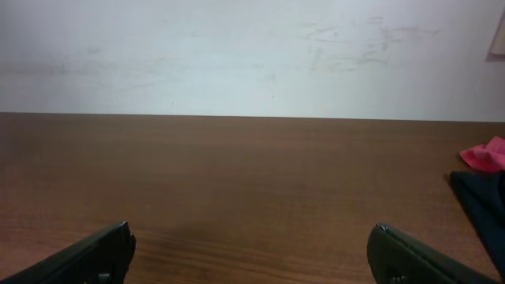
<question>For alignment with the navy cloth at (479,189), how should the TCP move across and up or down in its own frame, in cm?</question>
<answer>The gripper should go 30.4 centimetres right and 12.8 centimetres down.</answer>
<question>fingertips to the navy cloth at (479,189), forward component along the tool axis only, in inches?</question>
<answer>8.3 inches more.</answer>
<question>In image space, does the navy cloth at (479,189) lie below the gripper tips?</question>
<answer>No.</answer>
